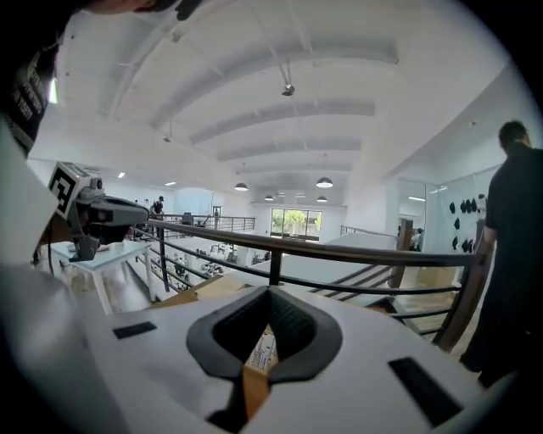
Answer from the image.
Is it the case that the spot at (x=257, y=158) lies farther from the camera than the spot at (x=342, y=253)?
yes
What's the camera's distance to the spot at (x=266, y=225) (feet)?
about 19.9 ft
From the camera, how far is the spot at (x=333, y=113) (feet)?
about 7.4 ft
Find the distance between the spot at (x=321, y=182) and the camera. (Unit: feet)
about 11.7 ft
